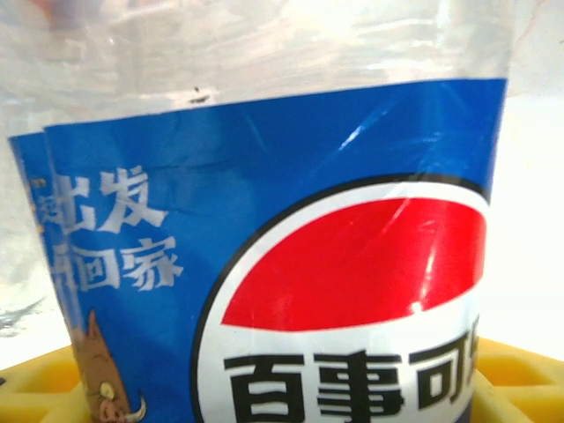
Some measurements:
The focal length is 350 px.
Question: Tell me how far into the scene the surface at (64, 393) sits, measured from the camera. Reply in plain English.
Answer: It's 6.1cm away.

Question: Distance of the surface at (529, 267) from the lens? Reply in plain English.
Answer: It's 17.1cm away.

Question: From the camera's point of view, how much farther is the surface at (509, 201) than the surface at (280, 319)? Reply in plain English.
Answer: 11.9cm.

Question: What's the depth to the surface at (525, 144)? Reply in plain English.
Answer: The depth is 16.5cm.

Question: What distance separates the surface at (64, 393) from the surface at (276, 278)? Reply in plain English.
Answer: About 4.6cm apart.

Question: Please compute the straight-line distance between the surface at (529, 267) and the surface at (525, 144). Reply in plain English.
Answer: It's about 6.1cm.

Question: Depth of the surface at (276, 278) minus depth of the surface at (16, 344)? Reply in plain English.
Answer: I'd say -11.9cm.

